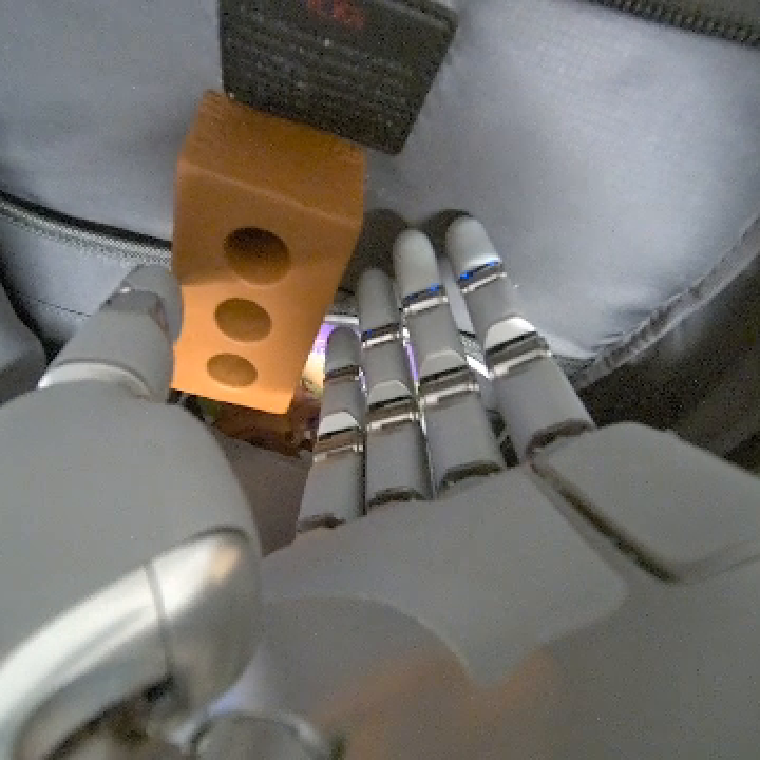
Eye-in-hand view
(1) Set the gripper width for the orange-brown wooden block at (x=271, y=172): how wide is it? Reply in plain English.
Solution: 1.9 inches, roughly.
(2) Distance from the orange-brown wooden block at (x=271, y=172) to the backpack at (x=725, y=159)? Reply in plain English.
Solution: 4.9 inches
